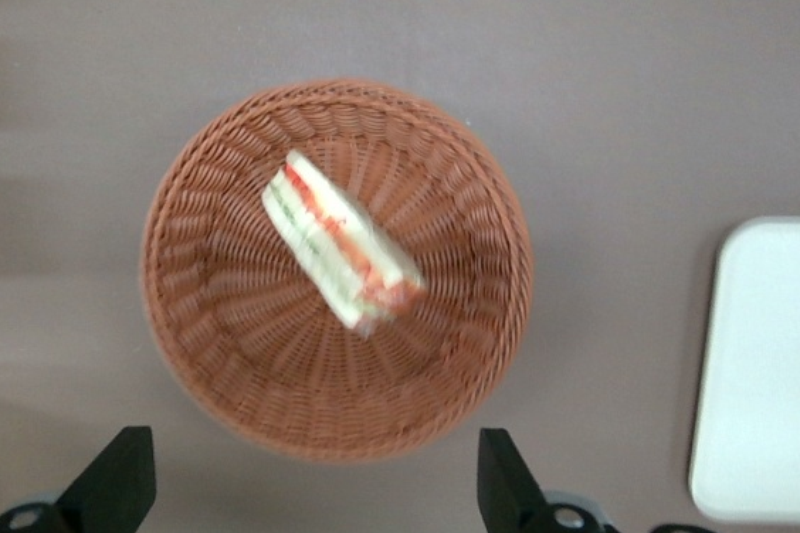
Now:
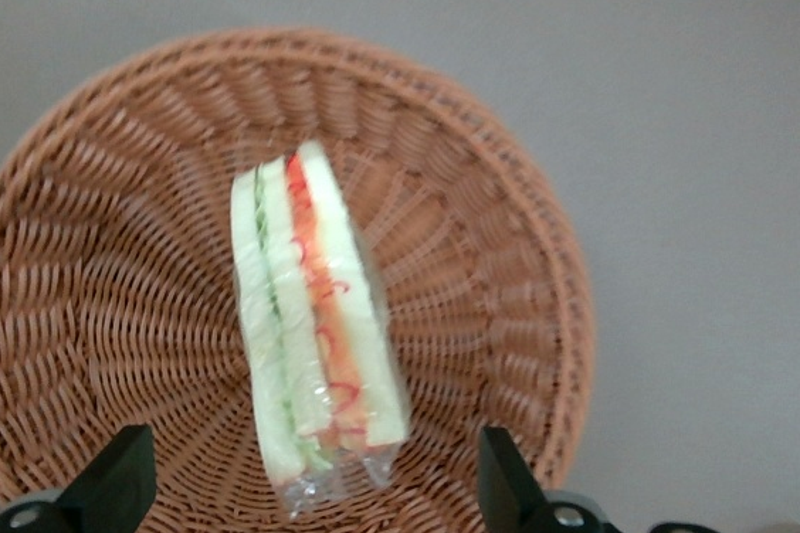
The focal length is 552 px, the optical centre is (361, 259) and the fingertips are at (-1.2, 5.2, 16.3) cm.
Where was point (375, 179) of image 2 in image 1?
[339, 151]
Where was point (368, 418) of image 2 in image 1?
[381, 276]
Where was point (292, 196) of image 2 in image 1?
[296, 187]
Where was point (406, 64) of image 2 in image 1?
[317, 84]
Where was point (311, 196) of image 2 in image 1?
[305, 182]
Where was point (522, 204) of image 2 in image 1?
[424, 123]
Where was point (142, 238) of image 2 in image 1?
[229, 256]
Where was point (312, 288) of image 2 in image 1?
[327, 229]
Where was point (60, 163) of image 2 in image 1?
[167, 237]
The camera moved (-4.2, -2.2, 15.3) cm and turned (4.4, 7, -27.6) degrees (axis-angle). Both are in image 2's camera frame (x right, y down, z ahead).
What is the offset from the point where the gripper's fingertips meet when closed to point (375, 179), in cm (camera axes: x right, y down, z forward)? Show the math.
Match in image 1: (339, 151)
Lens distortion: small
Without the rotation = (339, 151) rotated by (-4.4, -7, 27.6) degrees = (317, 179)
Parallax in x = 317 - 375 = -58 px
Pixels from centre = 317 - 361 = -44 px
Depth = (focal length * move right - pixels from centre * move ahead) / parallax = (552 * (-4.2) - (-44) * 15.3) / (-58) = (-2318.4 - (-673.2)) / (-58) = -1645.2 / (-58) = 28.4 cm
Right of the camera = (x - centre x) * depth / focal length = (375 - 361) * 28.4 / 552 = 0.7 cm
Down from the camera = (y - centre y) * depth / focal length = (179 - 259) * 28.4 / 552 = -4.1 cm
From the fingertips = (right, down, depth) - fingertips = (0.7, -4.1, 28.4) - (-1.2, 5.2, 16.3) = (1.9, -9.3, 12.1) cm
Between the fingers? no
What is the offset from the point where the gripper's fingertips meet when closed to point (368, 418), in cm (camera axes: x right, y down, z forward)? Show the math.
Match in image 1: (381, 276)
Lens distortion: small
Without the rotation = (381, 276) rotated by (-4.4, -7, 27.6) degrees = (296, 309)
Parallax in y = 309 - 418 = -109 px
Pixels from centre = 309 - 259 = 50 px
Depth = (focal length * move down - pixels from centre * move ahead) / parallax = (552 * (-2.2) - 50 * 15.3) / (-109) = (-1214.4 - 765) / (-109) = -1979.4 / (-109) = 18.2 cm
Right of the camera = (x - centre x) * depth / focal length = (368 - 361) * 18.2 / 552 = 0.2 cm
Down from the camera = (y - centre y) * depth / focal length = (418 - 259) * 18.2 / 552 = 5.2 cm
From the fingertips = (right, down, depth) - fingertips = (0.2, 5.2, 18.2) - (-1.2, 5.2, 16.3) = (1.4, 0.0, 1.9) cm
Between the fingers? no
